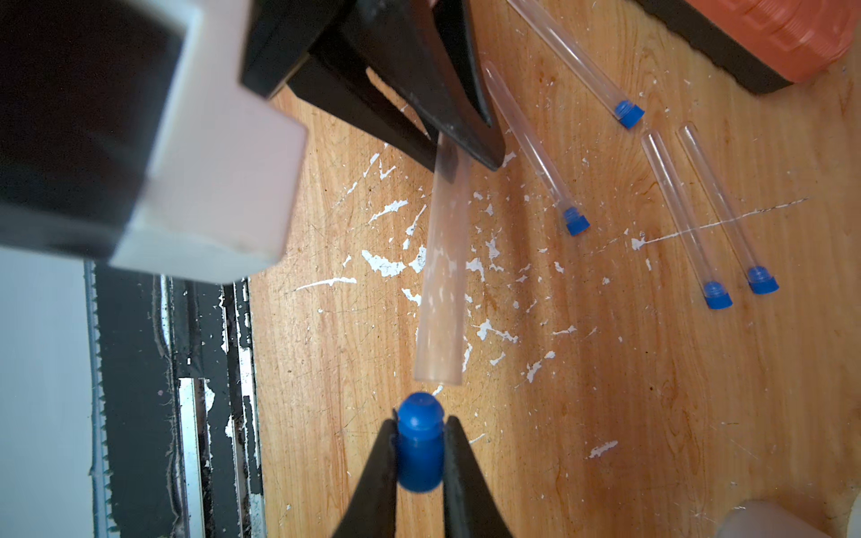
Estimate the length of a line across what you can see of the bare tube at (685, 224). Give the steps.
Real size ~ 16.0 cm
Edge pixels: (646, 131), (721, 308)
Apparent size = sqrt((721 - 646)**2 + (308 - 131)**2) = 192 px
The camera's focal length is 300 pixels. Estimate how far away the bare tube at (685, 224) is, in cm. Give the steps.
Depth = focal length * real size / apparent size = 300 * 16.0 / 192 = 25.0 cm
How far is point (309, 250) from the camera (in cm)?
25.7
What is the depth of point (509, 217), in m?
0.27
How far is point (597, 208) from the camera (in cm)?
27.3
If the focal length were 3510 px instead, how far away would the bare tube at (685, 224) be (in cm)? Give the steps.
Depth = focal length * real size / apparent size = 3510 * 16.0 / 192 = 292.5 cm
